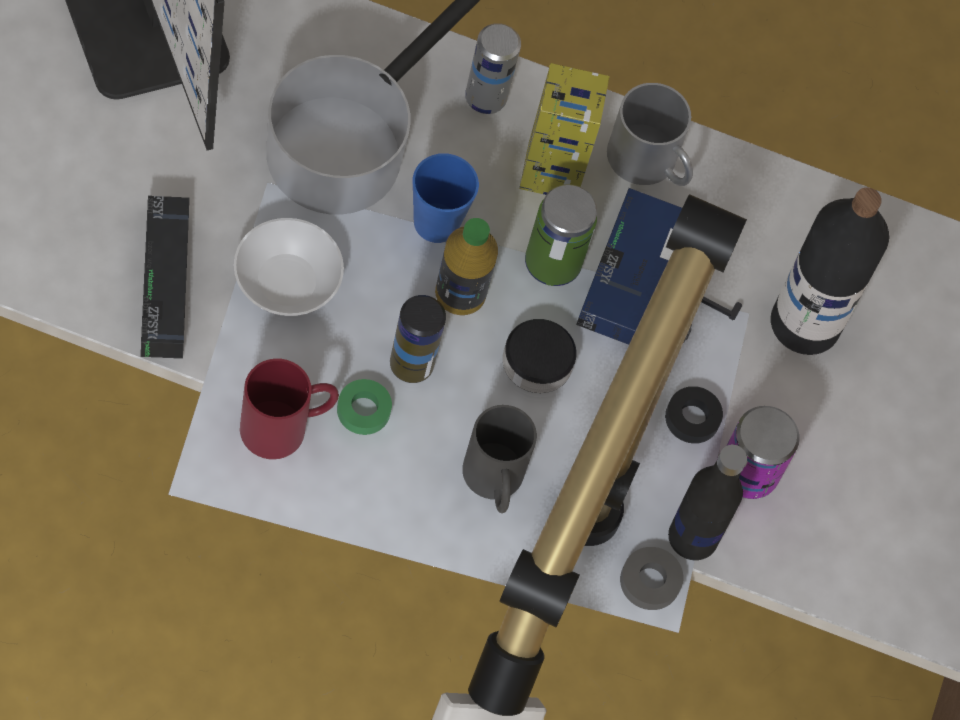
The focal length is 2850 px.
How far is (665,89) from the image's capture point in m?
3.468

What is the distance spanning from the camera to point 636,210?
3.452 metres

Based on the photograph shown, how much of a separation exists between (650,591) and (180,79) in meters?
0.823

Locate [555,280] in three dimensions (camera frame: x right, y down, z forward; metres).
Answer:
(0.091, -0.095, 3.418)

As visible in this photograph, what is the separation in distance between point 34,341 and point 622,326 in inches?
39.81

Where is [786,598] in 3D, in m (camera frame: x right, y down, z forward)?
(0.355, 0.276, 3.299)

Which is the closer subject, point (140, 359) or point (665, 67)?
point (140, 359)

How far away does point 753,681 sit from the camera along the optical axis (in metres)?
3.917

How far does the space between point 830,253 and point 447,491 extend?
1.704ft

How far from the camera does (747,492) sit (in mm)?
3328

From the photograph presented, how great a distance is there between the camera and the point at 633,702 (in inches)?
152.85

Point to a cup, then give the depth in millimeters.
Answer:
(442,195), 3449 millimeters

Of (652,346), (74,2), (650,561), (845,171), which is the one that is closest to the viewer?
(652,346)

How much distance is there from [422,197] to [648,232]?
27.6 centimetres

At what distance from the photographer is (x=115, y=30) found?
350.7cm

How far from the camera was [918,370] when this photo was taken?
3.450 metres

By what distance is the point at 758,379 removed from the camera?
11.214 ft
